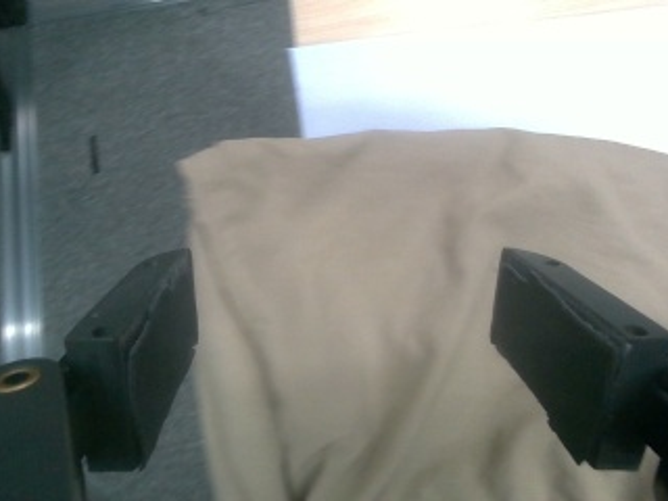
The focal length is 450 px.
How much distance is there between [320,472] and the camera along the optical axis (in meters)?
0.19

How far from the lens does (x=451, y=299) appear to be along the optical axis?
0.21m

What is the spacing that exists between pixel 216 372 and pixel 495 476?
0.414ft

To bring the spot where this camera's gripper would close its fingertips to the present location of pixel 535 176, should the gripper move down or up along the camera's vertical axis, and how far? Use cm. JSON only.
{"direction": "up", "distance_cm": 4.2}

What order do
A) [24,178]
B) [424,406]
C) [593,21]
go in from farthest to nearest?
[24,178], [593,21], [424,406]

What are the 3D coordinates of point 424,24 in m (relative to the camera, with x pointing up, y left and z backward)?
(0.177, -0.070, -0.359)

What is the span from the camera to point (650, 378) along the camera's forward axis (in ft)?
0.23

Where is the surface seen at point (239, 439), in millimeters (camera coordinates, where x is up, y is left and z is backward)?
(-79, 40, -187)

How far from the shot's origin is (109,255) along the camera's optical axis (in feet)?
3.33

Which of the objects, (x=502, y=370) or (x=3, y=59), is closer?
(x=502, y=370)

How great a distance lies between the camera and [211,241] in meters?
0.20

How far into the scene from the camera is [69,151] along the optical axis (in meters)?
1.05

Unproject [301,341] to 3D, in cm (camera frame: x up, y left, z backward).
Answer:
(-4.0, 1.5, -20.0)

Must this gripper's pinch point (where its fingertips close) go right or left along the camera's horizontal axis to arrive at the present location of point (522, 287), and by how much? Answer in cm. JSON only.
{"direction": "right", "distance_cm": 3.6}

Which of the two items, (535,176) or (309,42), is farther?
(309,42)

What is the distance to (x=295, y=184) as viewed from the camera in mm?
218

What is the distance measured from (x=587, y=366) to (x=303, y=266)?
145 mm

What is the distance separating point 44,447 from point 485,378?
185 millimetres

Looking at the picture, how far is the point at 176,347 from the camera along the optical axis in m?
0.09

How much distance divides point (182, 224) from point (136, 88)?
37.1 cm

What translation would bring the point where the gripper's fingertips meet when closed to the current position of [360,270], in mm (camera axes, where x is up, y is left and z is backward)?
(-2, -11, -100)

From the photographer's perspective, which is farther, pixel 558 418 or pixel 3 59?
pixel 3 59

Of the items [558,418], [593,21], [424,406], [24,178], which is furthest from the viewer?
[24,178]

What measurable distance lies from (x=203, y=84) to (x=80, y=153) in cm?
34.3

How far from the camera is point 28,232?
3.336 feet

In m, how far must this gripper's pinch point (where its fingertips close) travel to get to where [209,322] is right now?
0.10

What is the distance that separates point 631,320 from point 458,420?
140 millimetres
